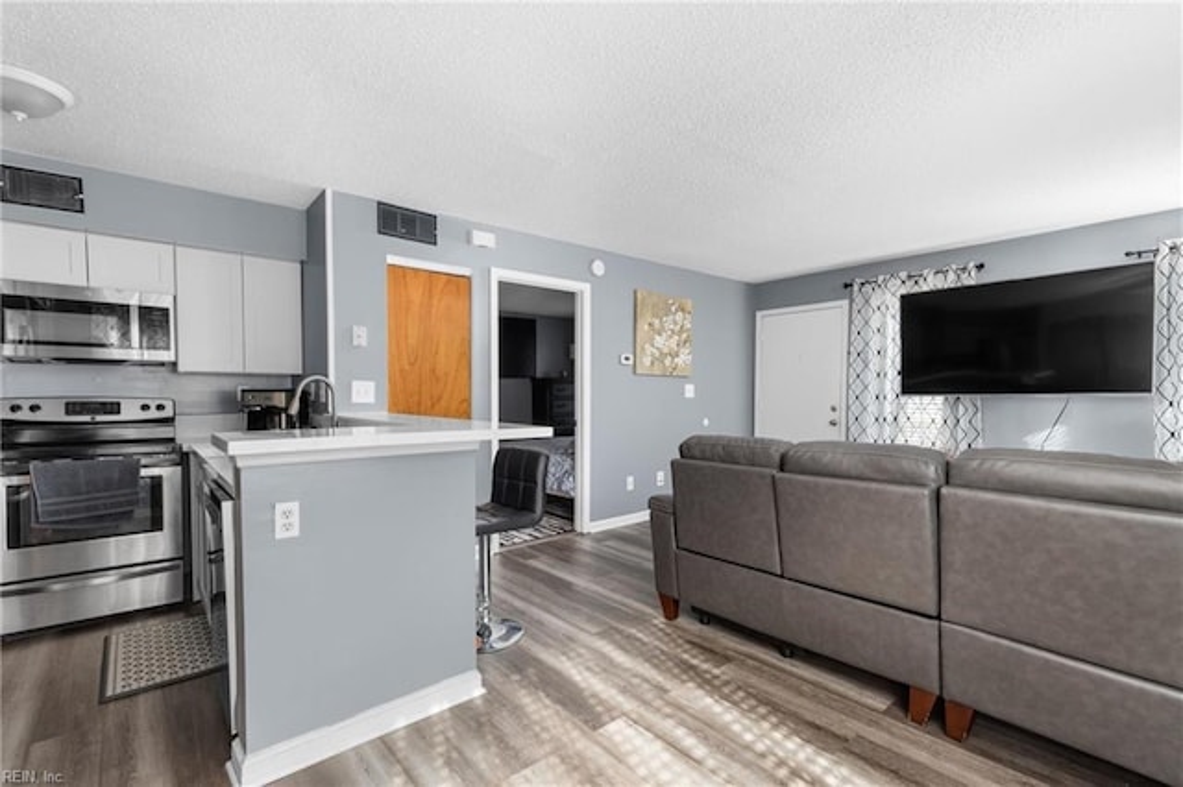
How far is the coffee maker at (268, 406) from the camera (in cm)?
335.2
